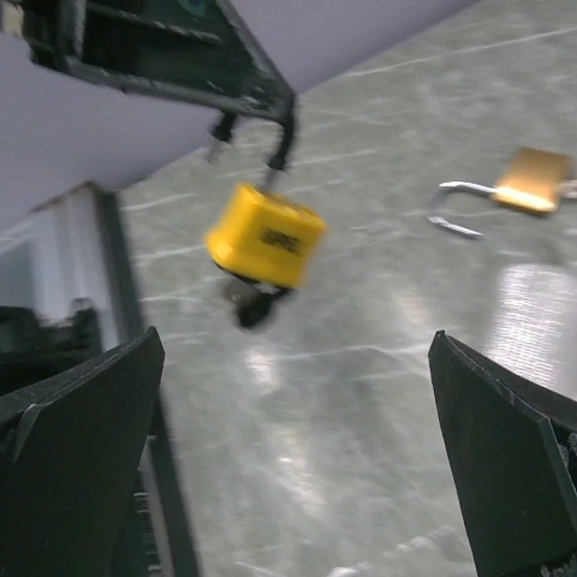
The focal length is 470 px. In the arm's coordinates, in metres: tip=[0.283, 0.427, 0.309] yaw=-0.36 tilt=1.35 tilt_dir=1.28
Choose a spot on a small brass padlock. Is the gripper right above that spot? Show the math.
Small brass padlock: pixel (534, 185)
Going straight down, the gripper lands at: (407, 457)
Error right in the image ≈ 0.144 m
Error up in the image ≈ 0.240 m
Image right, in the arm's axes = (cos(yaw), sin(yaw)) = (cos(-0.36), sin(-0.36)) = (0.936, -0.352)
Image up, in the arm's axes = (-sin(yaw), cos(yaw)) = (0.352, 0.936)
Move = error right × image right + error up × image up = 0.144 × (0.936, -0.352) + 0.240 × (0.352, 0.936) = (0.219, 0.174) m
New position = tip + move = (0.283, 0.427) + (0.219, 0.174) = (0.502, 0.601) m
Length of the move = √(0.219² + 0.174²) = 0.280 m
Lined up (within 0.02 m)? 0.280 ≥ 0.02, so no
